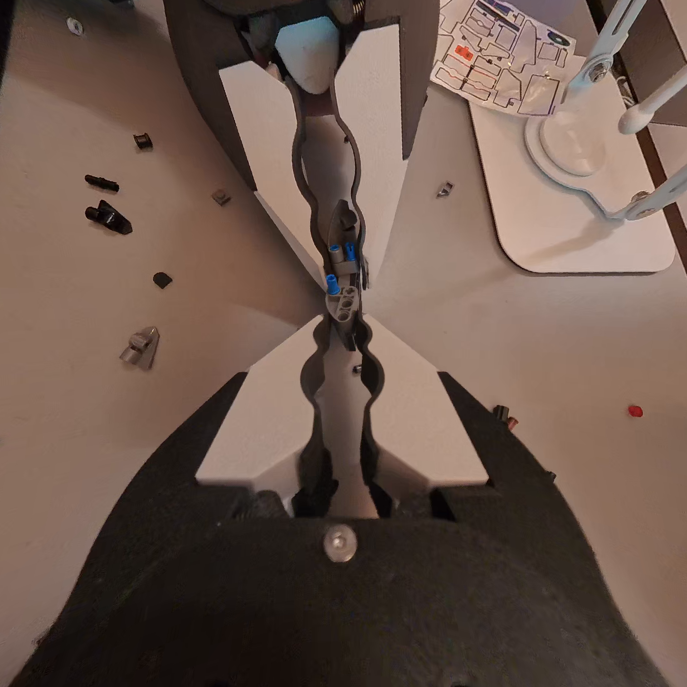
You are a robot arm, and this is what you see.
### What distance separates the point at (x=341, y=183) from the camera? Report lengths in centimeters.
Its depth is about 20.7 cm.

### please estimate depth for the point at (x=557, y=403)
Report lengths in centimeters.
The point at (x=557, y=403) sits about 19.8 cm away.

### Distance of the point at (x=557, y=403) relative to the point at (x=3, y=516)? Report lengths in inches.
roughly 12.3 in

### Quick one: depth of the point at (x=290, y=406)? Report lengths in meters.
Around 0.081 m.

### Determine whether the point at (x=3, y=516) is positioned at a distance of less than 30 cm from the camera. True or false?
true

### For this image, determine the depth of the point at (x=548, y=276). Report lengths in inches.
The depth is 8.7 in.

